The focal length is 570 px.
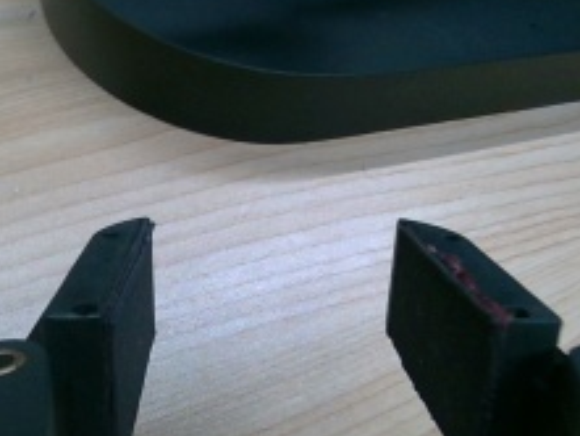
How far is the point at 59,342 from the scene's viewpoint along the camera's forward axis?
0.225 feet

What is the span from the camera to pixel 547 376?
75mm

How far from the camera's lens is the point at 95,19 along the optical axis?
0.534 feet

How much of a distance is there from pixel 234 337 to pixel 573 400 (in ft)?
0.293

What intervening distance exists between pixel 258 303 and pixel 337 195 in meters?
0.048

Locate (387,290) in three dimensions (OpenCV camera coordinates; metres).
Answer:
(0.027, 0.021, 0.167)

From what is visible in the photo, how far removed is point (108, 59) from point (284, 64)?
0.215ft

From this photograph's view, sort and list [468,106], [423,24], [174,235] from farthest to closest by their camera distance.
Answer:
[423,24] > [468,106] > [174,235]

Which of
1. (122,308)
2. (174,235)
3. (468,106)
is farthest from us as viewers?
(468,106)

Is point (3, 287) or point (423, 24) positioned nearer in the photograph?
point (3, 287)

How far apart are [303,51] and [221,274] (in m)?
0.100

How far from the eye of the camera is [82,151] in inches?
6.45

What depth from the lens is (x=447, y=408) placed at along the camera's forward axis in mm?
85

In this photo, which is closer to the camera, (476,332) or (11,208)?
(476,332)

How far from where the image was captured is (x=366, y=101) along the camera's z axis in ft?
0.603

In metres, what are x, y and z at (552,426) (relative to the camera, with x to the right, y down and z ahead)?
(0.032, 0.026, 0.073)

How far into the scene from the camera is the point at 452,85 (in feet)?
0.643

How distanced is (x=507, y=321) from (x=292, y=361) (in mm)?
80

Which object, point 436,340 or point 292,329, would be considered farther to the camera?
point 292,329

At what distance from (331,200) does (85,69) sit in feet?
0.296

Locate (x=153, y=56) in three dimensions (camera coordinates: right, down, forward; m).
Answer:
(-0.039, -0.046, 0.160)

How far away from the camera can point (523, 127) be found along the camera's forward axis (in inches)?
8.96

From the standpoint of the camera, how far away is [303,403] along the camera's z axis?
0.140 metres
